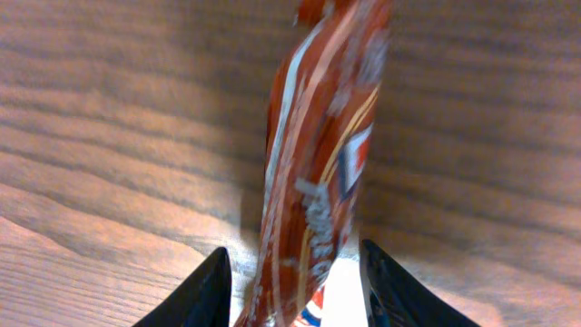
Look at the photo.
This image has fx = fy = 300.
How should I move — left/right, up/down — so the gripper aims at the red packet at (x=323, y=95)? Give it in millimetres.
8 mm to the right, then 58 mm up
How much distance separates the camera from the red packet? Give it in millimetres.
60 mm
